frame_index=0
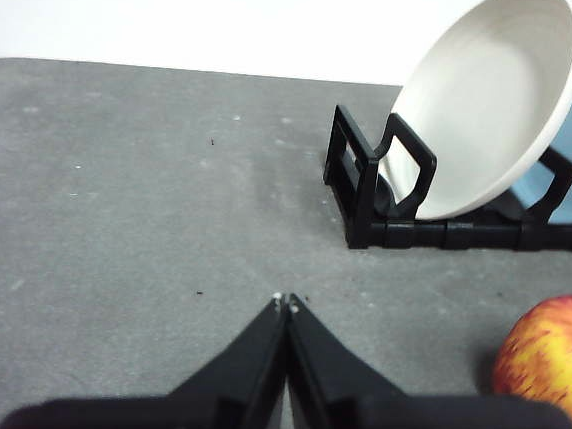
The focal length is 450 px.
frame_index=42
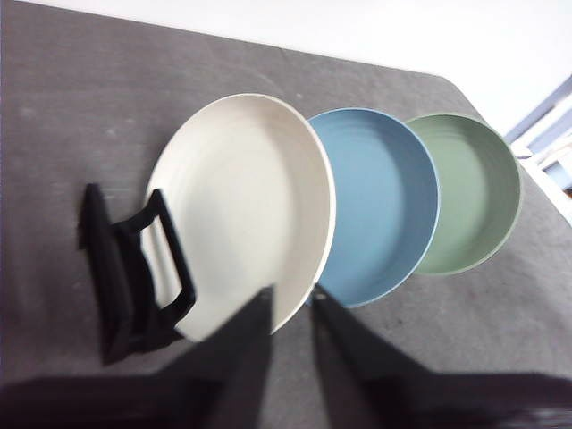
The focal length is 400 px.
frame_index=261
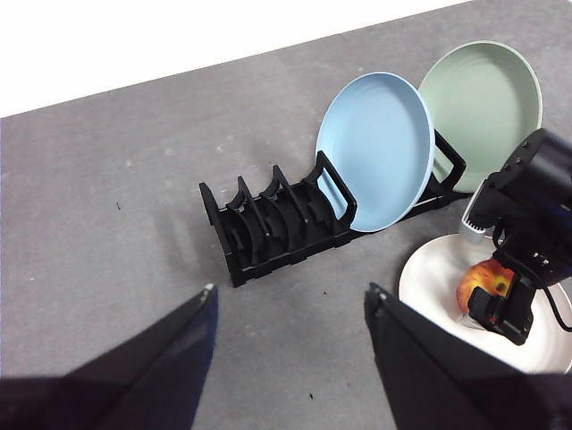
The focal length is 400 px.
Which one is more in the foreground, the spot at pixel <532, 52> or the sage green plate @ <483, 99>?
The sage green plate @ <483, 99>.

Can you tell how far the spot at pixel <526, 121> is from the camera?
About 50.2 cm.

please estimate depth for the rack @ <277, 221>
About 56.2 cm.

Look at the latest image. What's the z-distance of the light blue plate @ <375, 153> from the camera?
About 53.5 cm.

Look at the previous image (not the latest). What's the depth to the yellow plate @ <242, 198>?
About 34.7 cm.

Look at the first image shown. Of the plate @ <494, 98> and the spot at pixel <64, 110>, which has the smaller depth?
The plate @ <494, 98>.

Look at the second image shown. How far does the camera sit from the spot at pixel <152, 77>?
About 55.6 cm.

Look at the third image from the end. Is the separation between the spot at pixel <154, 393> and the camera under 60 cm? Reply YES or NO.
YES.

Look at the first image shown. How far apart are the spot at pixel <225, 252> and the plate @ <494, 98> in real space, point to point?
About 25.4 cm.

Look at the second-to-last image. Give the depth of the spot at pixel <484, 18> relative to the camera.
About 93.9 cm.

